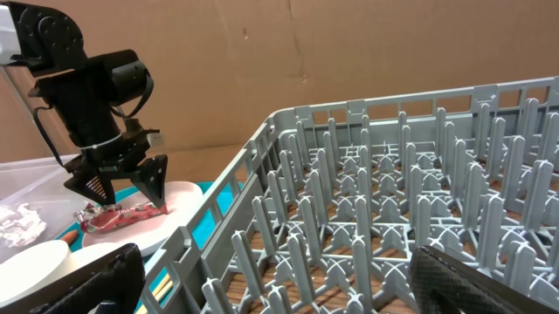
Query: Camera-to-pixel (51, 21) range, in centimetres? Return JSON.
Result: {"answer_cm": 30.8}
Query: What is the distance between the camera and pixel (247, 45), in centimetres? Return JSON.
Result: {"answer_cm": 57.8}
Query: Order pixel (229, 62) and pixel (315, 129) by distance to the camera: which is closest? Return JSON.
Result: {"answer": "pixel (315, 129)"}
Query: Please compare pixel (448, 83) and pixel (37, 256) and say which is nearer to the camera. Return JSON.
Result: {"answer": "pixel (37, 256)"}
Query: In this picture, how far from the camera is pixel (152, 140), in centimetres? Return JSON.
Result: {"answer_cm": 46.3}
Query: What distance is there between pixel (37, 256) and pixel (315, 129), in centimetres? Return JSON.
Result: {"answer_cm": 41.2}
